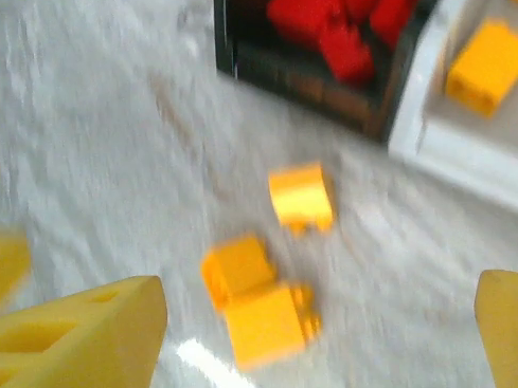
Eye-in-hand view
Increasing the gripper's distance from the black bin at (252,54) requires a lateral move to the right.
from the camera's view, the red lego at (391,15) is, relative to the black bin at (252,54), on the right.
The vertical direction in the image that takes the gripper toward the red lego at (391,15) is up.
